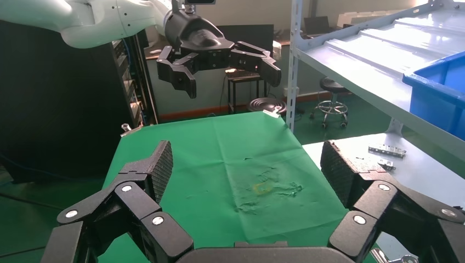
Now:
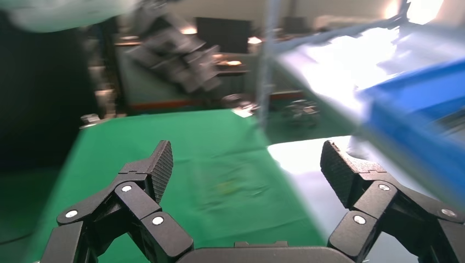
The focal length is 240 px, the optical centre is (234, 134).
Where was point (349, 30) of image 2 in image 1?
[378, 22]
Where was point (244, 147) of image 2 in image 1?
[275, 148]
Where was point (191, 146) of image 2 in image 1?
[222, 149]
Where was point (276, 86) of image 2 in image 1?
[299, 89]
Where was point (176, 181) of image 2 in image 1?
[211, 183]
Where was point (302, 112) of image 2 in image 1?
[333, 111]
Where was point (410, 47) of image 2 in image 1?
[450, 33]
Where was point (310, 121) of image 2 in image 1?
[341, 121]
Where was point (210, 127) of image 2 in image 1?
[240, 130]
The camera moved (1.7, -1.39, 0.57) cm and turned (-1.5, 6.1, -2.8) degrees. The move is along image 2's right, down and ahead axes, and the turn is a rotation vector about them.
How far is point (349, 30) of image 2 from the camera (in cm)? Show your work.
In image 1: (378, 22)
Lens distortion: small
Corrected for the turn = (378, 22) rotated by (1.5, -6.1, 2.8) degrees = (352, 27)
Shift in x = 352 − 349 = 3 px, too small to triangulate
Depth ≈ 83.8 cm
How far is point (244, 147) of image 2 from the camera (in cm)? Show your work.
In image 1: (275, 148)
Lens distortion: small
Corrected for the turn = (275, 148) rotated by (1.5, -6.1, 2.8) degrees = (248, 143)
Shift in x = 248 − 244 = 4 px, too small to triangulate
Depth ≈ 81.1 cm
